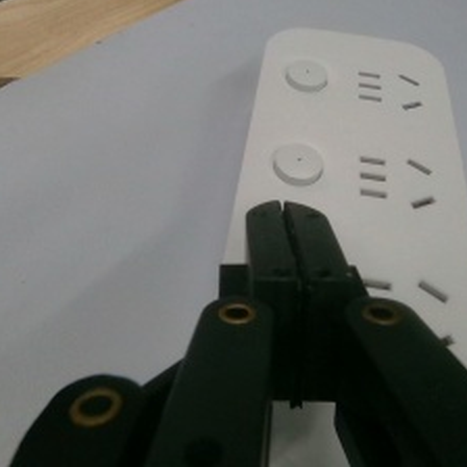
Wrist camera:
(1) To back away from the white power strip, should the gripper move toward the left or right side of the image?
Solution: left
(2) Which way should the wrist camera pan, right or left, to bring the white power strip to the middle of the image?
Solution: right
